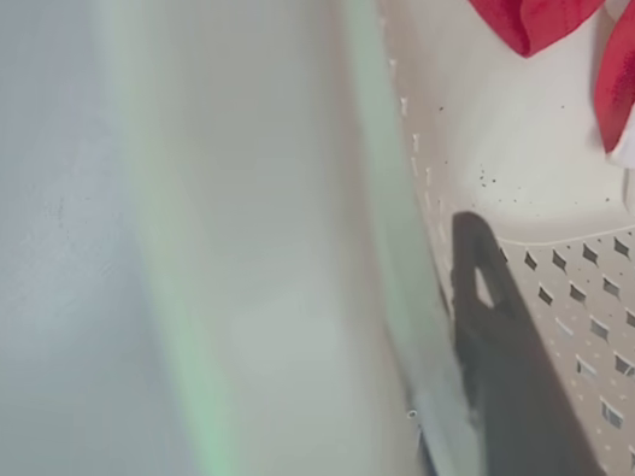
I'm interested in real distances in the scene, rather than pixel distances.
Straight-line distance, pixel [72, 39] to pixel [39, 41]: 2.0 centimeters.
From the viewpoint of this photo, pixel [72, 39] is 41.1 centimeters away.
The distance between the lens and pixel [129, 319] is 49.0 centimeters.
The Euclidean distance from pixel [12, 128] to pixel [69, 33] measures 7.5 centimeters.
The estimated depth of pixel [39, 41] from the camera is 41.1 centimeters.
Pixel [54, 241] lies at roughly 46.3 centimeters from the camera.
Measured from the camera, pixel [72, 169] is 44.3 centimeters away.
